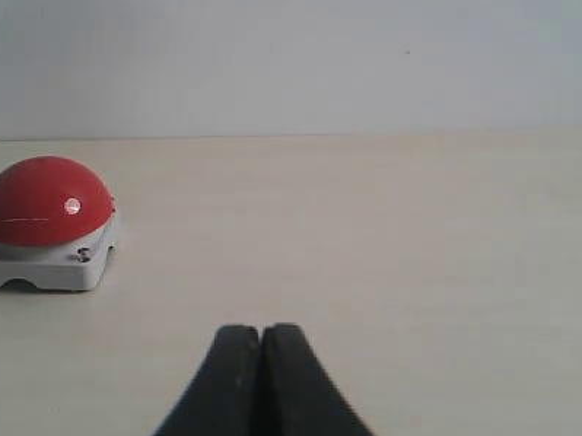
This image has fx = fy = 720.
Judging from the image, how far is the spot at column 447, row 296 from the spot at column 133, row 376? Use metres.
I get 0.20 metres.
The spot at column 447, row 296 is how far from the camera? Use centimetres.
It's roughly 47 centimetres from the lens.
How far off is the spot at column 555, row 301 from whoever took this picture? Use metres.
0.46 metres, roughly.
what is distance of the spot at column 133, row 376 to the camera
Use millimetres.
The spot at column 133, row 376 sits about 409 millimetres away.
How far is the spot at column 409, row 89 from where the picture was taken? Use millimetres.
About 667 millimetres from the camera.
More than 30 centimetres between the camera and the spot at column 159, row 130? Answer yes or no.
Yes
